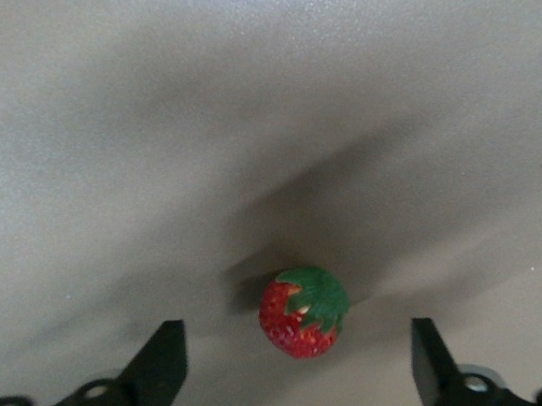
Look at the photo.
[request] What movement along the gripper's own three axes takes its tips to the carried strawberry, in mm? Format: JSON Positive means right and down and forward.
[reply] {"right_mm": 3, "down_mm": -16, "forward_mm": -14}
